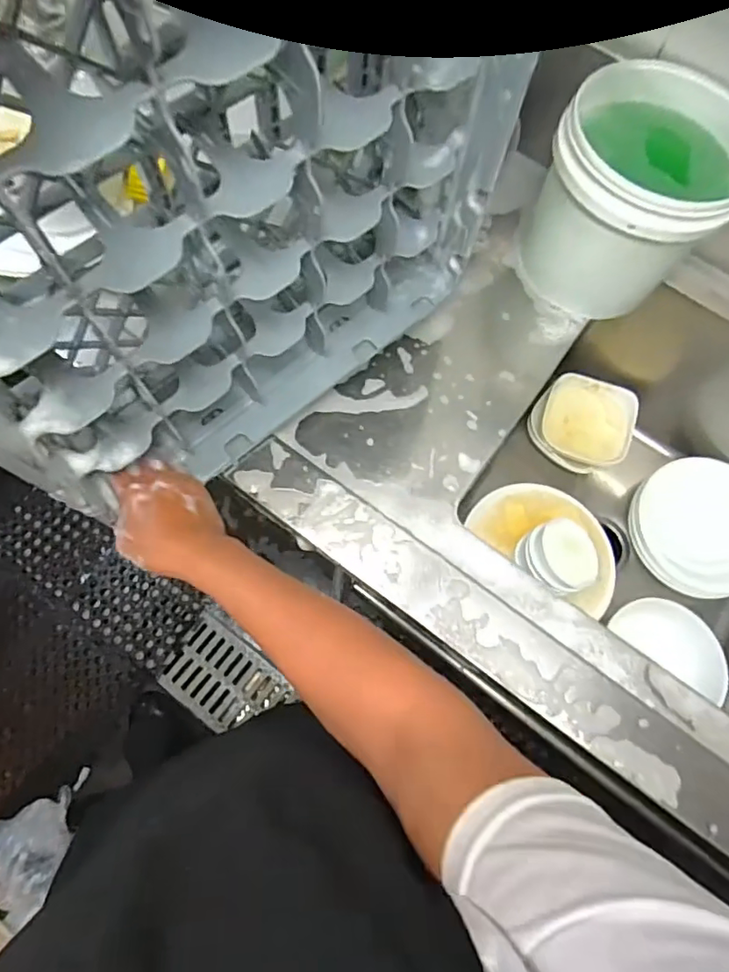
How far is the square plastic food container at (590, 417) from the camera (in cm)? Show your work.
Endpoints: (532, 409), (631, 440)
Real size ≈ 18.4 cm
Size in the image = √((631 − 532)² + (440 − 409)²) = 104 px
Focal length ≈ 560 px
Depth = focal length × real size ÷ size in the image = 560 × 18.4 ÷ 104 = 99.1 cm
